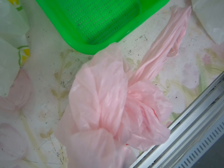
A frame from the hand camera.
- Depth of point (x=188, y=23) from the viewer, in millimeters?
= 299
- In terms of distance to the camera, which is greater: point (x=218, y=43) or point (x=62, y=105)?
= point (x=218, y=43)
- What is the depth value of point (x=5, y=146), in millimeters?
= 249
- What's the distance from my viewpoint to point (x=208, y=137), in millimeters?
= 306
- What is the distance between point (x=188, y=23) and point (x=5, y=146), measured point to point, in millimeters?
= 628
